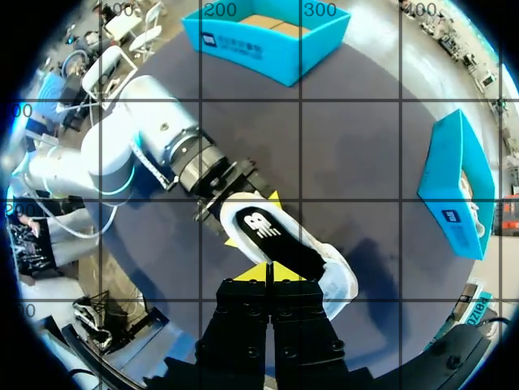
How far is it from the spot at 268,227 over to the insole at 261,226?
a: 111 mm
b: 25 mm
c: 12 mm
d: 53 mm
c

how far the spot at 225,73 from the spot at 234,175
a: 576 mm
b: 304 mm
b

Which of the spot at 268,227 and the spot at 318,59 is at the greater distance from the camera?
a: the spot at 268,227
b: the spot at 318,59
b

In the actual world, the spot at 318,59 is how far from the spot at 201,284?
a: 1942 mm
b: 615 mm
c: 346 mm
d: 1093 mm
b

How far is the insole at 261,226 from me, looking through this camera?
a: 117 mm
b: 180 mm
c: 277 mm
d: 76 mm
c

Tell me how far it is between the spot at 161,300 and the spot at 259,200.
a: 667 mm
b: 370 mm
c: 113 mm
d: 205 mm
b

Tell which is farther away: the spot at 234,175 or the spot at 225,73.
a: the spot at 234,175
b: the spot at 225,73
b

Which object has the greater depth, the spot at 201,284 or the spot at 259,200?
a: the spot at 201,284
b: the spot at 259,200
a

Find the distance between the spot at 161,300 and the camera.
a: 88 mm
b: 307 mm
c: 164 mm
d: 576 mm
b

